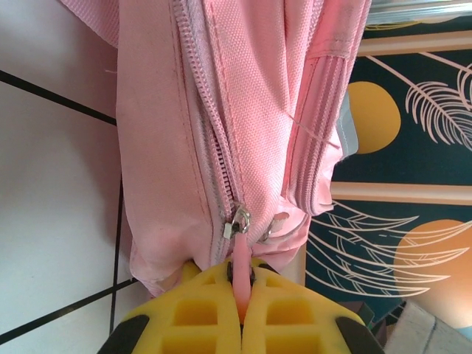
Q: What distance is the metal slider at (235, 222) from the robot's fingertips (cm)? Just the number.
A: 2
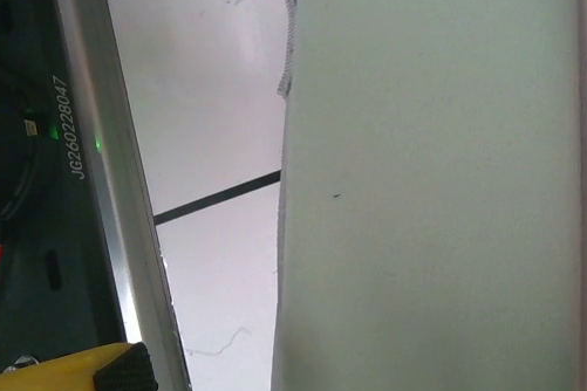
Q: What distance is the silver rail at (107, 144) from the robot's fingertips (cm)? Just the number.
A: 15
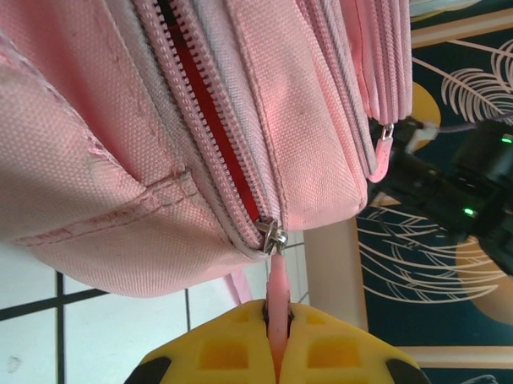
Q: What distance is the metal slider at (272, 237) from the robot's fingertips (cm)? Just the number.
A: 3
